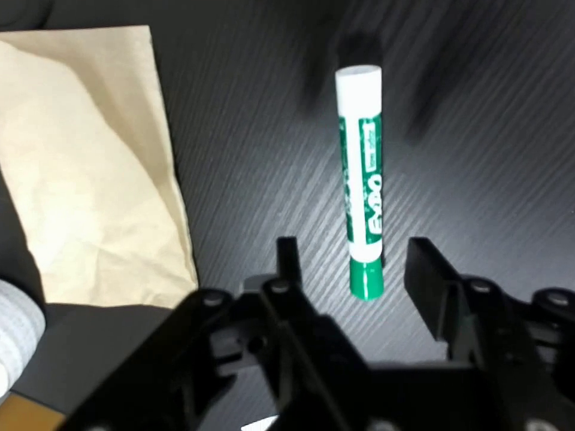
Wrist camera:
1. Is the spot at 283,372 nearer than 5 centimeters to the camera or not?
no
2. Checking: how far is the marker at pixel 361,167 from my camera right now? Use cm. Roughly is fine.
18 centimeters
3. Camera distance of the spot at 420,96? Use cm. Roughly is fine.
19 centimeters
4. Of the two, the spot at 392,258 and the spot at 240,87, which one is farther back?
the spot at 392,258
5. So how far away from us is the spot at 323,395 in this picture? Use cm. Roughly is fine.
8 centimeters
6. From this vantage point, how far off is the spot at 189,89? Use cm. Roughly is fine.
21 centimeters
